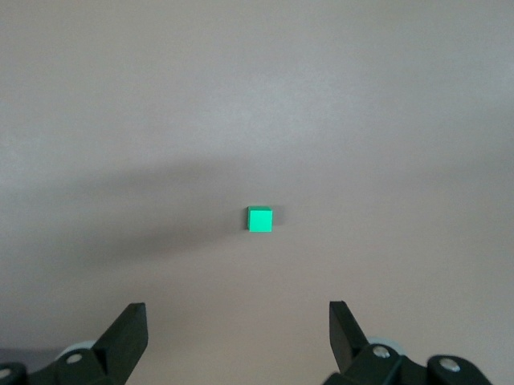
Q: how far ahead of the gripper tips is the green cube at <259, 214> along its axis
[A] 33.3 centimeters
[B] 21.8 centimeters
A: A
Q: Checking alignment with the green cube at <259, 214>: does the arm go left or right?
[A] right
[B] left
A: A
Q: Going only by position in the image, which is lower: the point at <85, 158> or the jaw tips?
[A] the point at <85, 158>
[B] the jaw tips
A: B
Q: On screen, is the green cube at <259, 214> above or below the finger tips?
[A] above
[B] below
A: A
